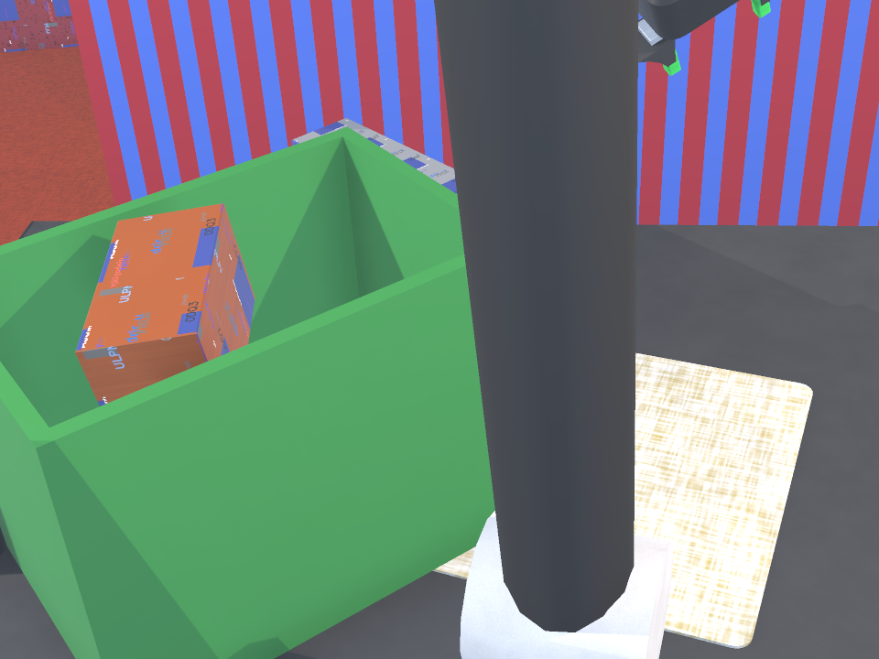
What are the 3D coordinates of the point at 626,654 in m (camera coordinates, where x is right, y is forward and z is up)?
(0.087, 0.573, -0.151)

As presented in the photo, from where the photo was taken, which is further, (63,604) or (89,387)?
(89,387)

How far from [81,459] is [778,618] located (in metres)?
0.432

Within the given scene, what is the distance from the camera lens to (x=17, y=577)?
82.7 centimetres

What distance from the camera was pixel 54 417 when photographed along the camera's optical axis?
811 mm

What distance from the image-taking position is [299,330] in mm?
656

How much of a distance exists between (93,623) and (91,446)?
113 mm

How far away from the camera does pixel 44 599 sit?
30.81 inches

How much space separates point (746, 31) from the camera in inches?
50.65

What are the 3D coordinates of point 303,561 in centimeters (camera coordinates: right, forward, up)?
(-8.1, 73.2, -13.7)

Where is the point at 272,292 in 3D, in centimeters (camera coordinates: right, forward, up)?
(-11.8, 87.2, 2.6)

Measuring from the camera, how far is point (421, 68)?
134.6 centimetres

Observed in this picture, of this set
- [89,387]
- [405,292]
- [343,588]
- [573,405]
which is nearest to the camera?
[573,405]

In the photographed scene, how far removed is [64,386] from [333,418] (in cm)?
21.6

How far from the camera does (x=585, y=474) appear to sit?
1.645 feet

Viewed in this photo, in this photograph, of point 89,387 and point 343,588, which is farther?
point 89,387

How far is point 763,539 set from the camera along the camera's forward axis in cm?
81.8

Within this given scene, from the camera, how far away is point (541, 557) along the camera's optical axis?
0.543 metres

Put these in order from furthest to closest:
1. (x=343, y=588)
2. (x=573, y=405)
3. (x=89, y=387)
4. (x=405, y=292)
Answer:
(x=89, y=387) > (x=343, y=588) > (x=405, y=292) > (x=573, y=405)

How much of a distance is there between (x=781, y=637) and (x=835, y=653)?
32 mm

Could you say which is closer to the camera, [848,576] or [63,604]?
[63,604]

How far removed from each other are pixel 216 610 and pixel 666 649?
27.0 centimetres

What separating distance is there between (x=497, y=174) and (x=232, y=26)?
1011 millimetres
